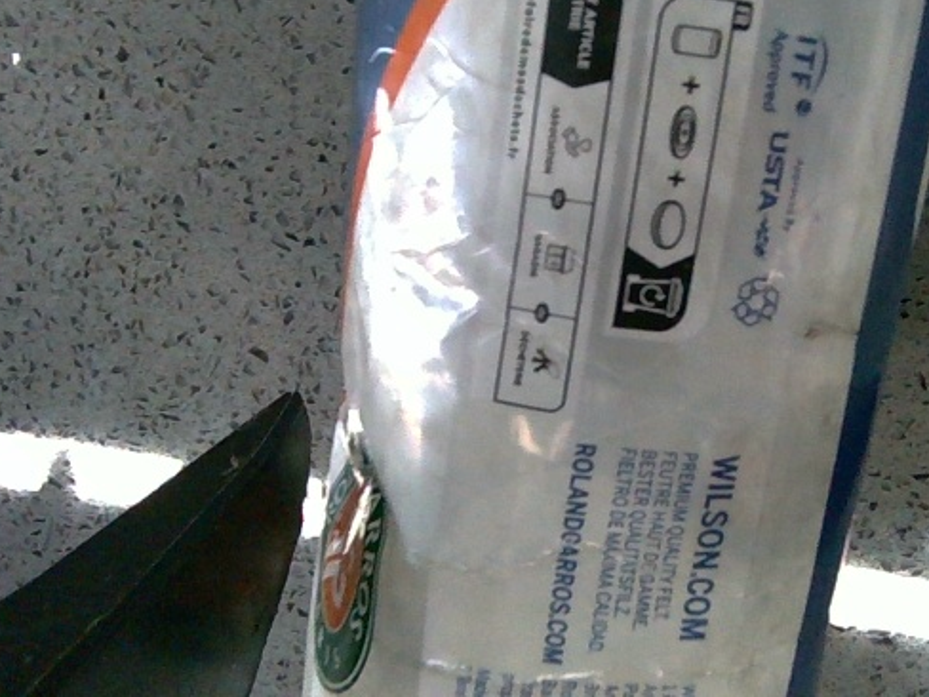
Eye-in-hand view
Are my finger tips less than 25 mm off from the round green emblem at (339, 621)?
1: Yes
2: No
2: No
For alignment with the can at (665, 259), how should the TCP move sideways and vertically in the tool frame?
1: 3 mm right, 34 mm down
2: 3 mm right, 34 mm up
2: 3 mm right, 34 mm up
